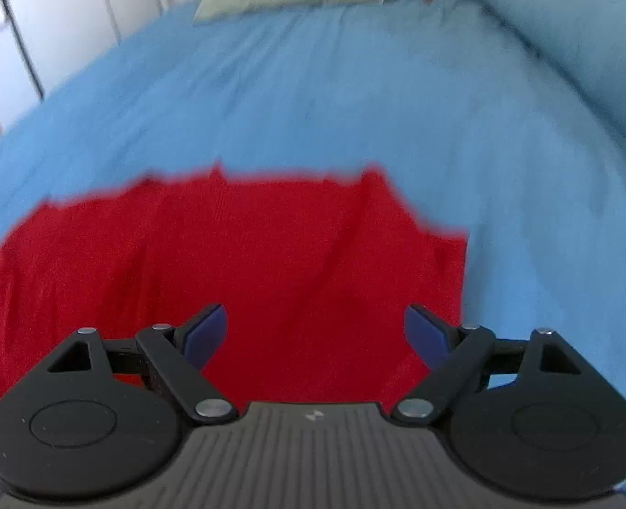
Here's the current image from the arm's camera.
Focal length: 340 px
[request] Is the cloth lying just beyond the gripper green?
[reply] No, it's red.
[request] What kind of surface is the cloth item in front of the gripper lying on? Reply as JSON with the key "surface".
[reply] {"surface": "a blue fabric cover, like a bedsheet"}
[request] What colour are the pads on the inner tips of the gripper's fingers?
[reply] Dark blue-purple.
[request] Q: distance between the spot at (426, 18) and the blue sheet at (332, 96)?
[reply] about 17.0 inches
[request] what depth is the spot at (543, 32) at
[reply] about 15.0 inches
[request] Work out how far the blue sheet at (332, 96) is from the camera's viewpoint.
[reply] about 14.8 inches
